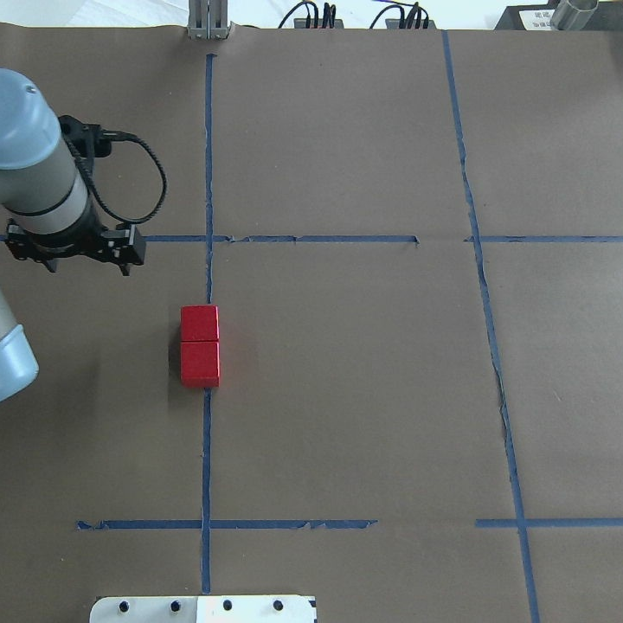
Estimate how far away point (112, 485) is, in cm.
77.0
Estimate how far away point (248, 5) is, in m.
1.199
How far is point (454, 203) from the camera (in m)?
0.931
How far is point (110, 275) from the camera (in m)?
0.877
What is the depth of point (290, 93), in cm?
99.0
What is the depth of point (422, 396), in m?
0.819
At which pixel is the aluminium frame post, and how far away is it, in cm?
(206, 19), 99.2 cm
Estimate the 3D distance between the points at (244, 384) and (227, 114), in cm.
44.6
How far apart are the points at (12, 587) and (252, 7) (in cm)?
109.0
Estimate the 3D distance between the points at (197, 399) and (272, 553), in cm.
21.5
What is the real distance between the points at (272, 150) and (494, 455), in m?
0.546
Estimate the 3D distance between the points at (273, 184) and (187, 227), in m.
0.152
